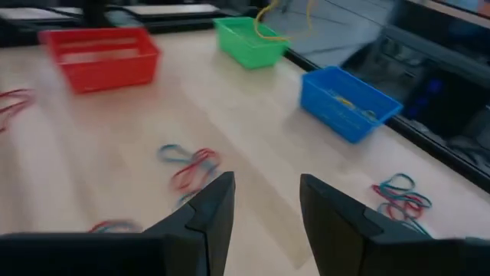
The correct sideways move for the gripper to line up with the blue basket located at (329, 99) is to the right.
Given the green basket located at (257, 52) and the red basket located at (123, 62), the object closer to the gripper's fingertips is the red basket.
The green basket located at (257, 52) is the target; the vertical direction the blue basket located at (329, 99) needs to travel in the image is up.
